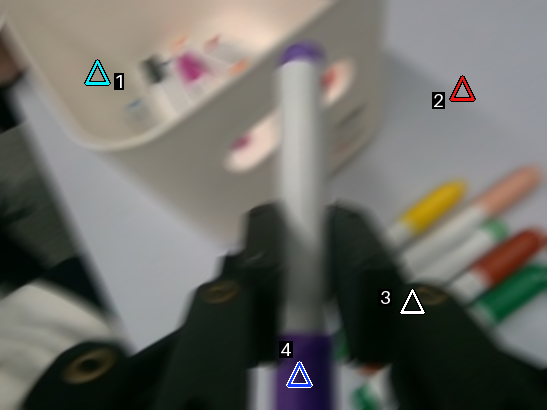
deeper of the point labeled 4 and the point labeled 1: the point labeled 1
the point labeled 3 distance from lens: 0.066 meters
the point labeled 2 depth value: 0.296 meters
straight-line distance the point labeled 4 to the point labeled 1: 0.357 meters
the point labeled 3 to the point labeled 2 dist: 0.285 meters
